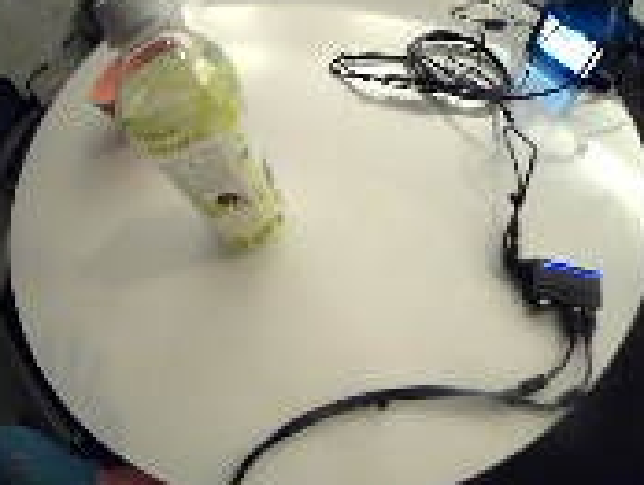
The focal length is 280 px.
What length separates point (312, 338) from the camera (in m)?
0.229

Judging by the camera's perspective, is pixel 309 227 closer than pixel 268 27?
Yes

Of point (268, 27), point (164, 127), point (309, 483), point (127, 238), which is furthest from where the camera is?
point (268, 27)

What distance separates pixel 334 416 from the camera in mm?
205

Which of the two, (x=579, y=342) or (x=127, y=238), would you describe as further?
(x=127, y=238)

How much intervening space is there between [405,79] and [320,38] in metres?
0.184

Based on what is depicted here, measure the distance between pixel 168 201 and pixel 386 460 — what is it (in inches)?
13.11

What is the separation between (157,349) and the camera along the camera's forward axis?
237 mm

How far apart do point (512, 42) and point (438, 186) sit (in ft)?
1.333

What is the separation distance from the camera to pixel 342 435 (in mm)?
197

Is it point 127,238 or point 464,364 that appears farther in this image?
point 127,238

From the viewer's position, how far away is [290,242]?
0.264 metres

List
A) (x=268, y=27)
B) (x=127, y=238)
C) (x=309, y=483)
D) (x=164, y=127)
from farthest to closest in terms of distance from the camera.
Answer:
1. (x=268, y=27)
2. (x=127, y=238)
3. (x=309, y=483)
4. (x=164, y=127)

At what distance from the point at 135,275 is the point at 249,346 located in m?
0.150

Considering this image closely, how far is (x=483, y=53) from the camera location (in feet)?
1.146

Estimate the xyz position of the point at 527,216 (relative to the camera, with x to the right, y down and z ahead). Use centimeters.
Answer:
(22.8, -3.3, 26.0)

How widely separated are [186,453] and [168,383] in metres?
0.066

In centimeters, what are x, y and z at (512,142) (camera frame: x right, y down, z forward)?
(23.5, -13.3, 29.2)

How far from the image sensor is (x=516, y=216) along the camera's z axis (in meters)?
0.239

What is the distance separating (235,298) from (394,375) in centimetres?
15.5

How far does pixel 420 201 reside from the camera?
0.269 metres

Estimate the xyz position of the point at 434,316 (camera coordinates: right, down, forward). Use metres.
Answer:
(0.098, 0.065, 0.226)

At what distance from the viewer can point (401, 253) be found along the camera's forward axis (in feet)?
0.821
